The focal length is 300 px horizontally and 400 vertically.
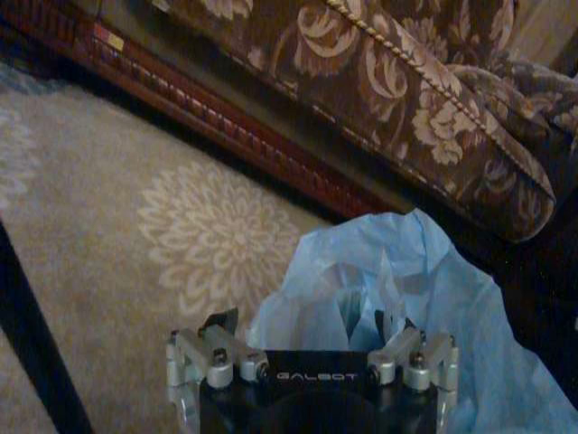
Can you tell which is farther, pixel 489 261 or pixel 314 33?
pixel 489 261

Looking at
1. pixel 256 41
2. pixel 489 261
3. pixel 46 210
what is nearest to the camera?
pixel 46 210

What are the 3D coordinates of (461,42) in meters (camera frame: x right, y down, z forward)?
(0.760, -0.602, 1.316)

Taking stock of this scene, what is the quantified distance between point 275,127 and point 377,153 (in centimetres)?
26.3

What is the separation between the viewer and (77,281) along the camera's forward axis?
1.447 feet

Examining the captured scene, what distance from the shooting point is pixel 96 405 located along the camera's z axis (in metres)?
0.364

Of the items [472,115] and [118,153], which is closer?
[118,153]

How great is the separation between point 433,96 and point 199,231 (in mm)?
604

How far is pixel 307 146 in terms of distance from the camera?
2.631 feet

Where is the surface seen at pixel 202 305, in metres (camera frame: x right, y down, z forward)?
(-0.166, 0.116, 0.537)

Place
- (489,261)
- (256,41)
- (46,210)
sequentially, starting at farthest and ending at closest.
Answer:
(489,261) → (256,41) → (46,210)

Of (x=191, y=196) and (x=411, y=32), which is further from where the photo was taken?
(x=411, y=32)

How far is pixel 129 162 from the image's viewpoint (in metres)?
0.658

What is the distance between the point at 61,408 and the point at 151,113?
0.691 m

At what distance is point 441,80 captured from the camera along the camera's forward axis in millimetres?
718

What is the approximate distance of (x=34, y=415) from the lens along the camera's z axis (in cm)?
32.8

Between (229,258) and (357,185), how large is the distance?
0.425 m

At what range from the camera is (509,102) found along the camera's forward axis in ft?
3.218

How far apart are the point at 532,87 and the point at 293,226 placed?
3.759 feet

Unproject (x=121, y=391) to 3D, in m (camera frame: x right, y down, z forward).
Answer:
(-0.229, 0.171, 0.388)

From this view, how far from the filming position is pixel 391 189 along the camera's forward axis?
896 mm

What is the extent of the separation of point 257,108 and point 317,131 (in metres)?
0.162

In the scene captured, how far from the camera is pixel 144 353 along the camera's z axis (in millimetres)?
433
